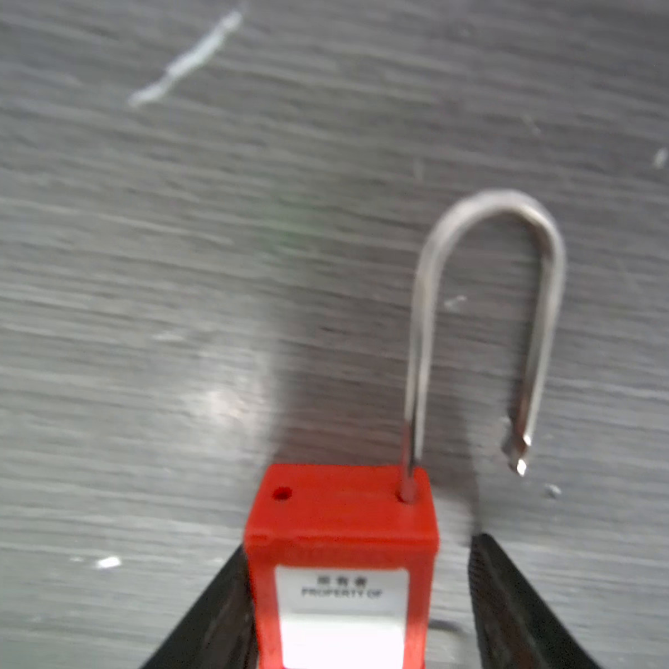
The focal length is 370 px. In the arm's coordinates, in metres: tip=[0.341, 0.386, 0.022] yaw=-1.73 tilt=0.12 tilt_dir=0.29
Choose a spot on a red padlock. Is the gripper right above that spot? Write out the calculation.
Red padlock: pixel (341, 542)
Where the gripper would land: (367, 552)
Error right in the picture: about -0.004 m
Error up in the picture: about 0.021 m
Picture right, in the arm's axes = (cos(yaw), sin(yaw)) = (cos(-1.73), sin(-1.73)) = (-0.159, -0.987)
Picture up, in the arm's axes = (-sin(yaw), cos(yaw)) = (0.987, -0.159)
Move = error right * picture right + error up * picture up = -0.004 * (-0.159, -0.987) + 0.021 * (0.987, -0.159) = (0.021, 0.001) m
New position = tip + move = (0.341, 0.386) + (0.021, 0.001) = (0.362, 0.387) m
Distance to move = sqrt(0.021^2 + 0.001^2) = 0.021 m
Lined up (within 0.02 m)? 0.021 >= 0.02, so no
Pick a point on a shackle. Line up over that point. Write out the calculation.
Shackle: pixel (490, 203)
Where the gripper would land: (367, 552)
Error right in the picture: about 0.023 m
Error up in the picture: about 0.078 m
Picture right, in the arm's axes = (cos(yaw), sin(yaw)) = (cos(-1.73), sin(-1.73)) = (-0.159, -0.987)
Picture up, in the arm's axes = (-sin(yaw), cos(yaw)) = (0.987, -0.159)
Move = error right * picture right + error up * picture up = 0.023 * (-0.159, -0.987) + 0.078 * (0.987, -0.159) = (0.073, -0.035) m
New position = tip + move = (0.341, 0.386) + (0.073, -0.035) = (0.414, 0.351) m
Distance to move = sqrt(0.073^2 + (-0.035)^2) = 0.081 m
Lined up to begin with (within 0.02 m)? 0.081 >= 0.02, so no
